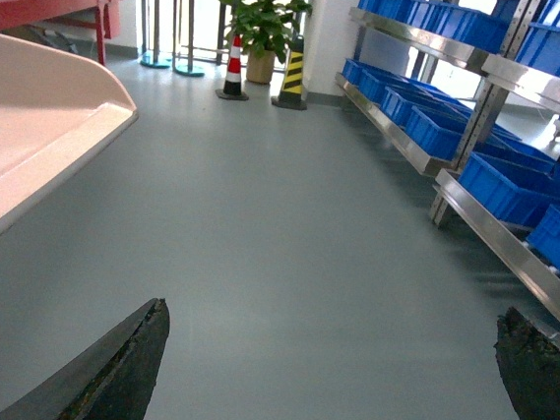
1. I need to know: is the spot at (26, 190) nearer the camera than the spot at (408, 119) is?
A) No
B) Yes
B
2. camera to the spot at (464, 145) distance pls
A) 541 mm
B) 278 mm
C) 1051 mm
D) 2042 mm
D
3. The spot at (34, 108) further away than the spot at (513, 242)?
A) Yes
B) No
B
4. What's the z-distance of the spot at (139, 376) from the camera?
A) 86 mm
B) 54 mm
C) 33 mm
D) 137 mm
A
5. what is distance between the spot at (464, 145) and the spot at (34, 108)
A) 2122 mm
B) 7408 mm
C) 3965 mm
A
6. Give me the direct distance from the spot at (139, 376) to the spot at (31, 106).
A) 129 mm
B) 244 mm
C) 68 mm
B
7. Could you tell me how far apart the spot at (26, 190) and the spot at (513, 242) really are?
A) 930 mm
B) 1668 mm
B
